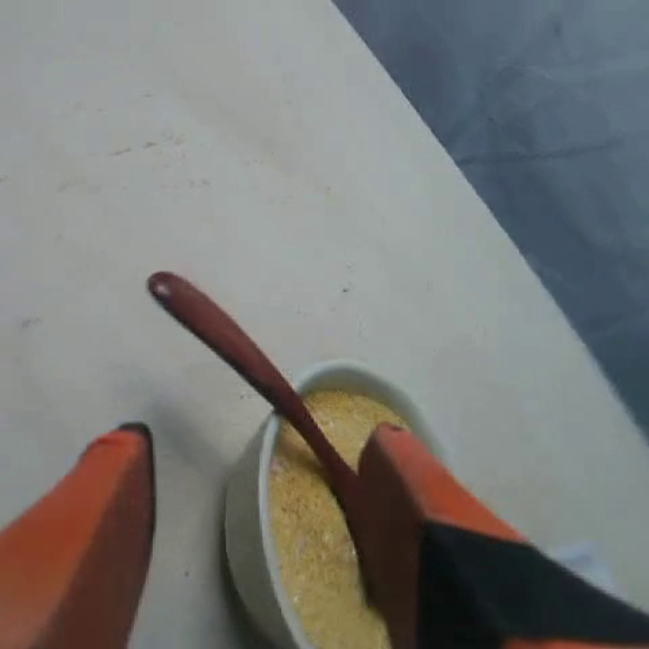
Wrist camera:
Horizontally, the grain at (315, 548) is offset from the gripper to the right.
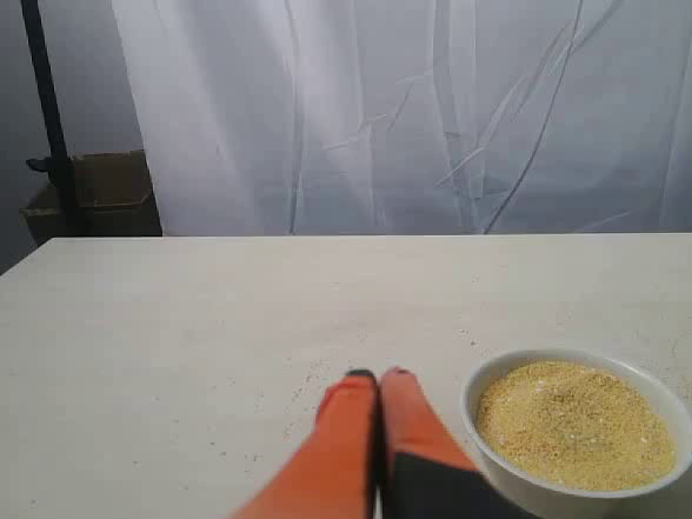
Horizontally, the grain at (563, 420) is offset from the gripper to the right.
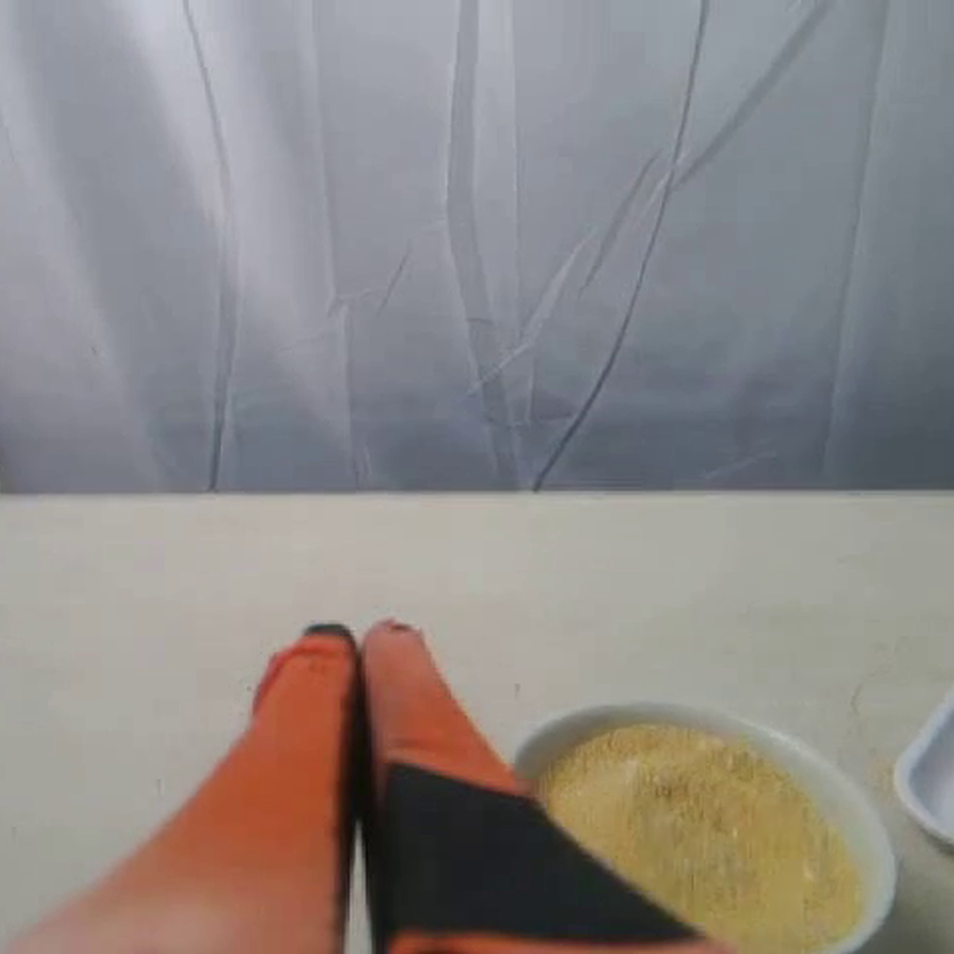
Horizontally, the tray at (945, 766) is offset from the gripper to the right.
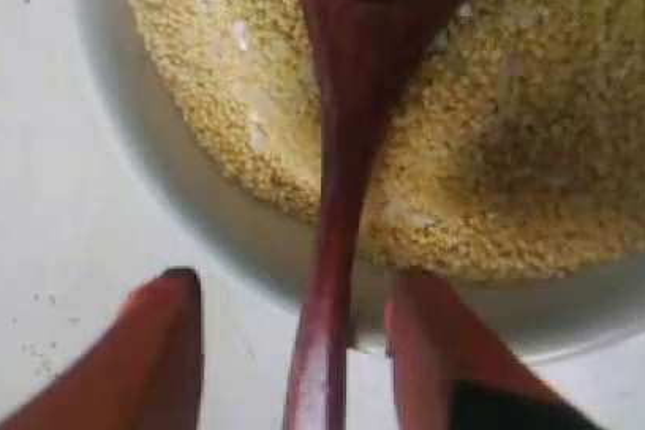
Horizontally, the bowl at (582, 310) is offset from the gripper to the right.
